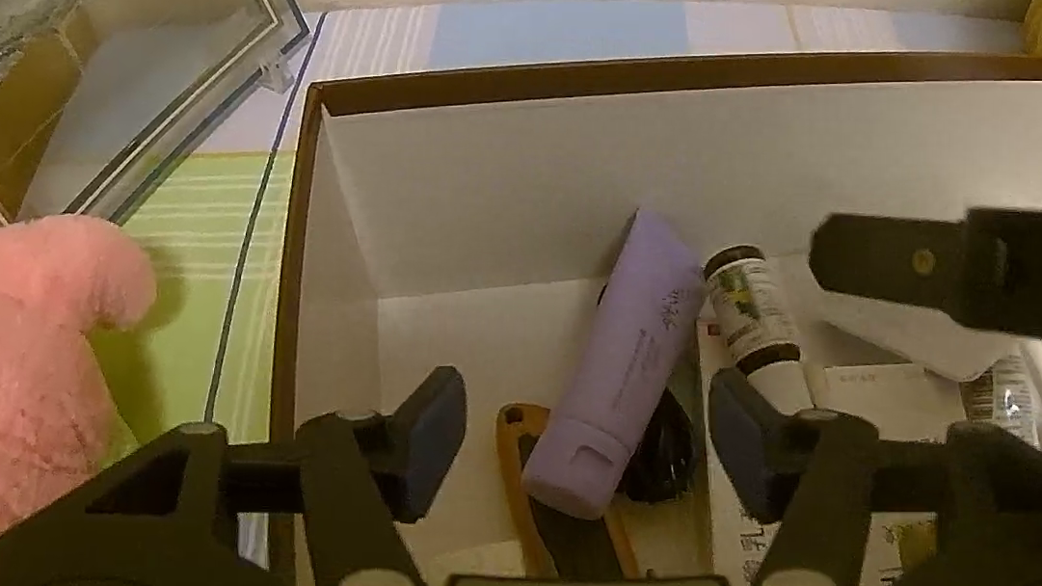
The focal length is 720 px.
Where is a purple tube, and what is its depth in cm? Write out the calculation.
Location: (643, 328)
Edges: (585, 352), (664, 386)
Apparent span = sqrt((664 - 585)**2 + (386 - 352)**2) = 86 px
Real span ~ 2.9 cm
Distance = focal length * real span / apparent span = 720 * 2.9 / 86 = 24.3 cm
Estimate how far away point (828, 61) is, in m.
0.22
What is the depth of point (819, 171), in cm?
26.2
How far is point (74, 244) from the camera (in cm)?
19.8
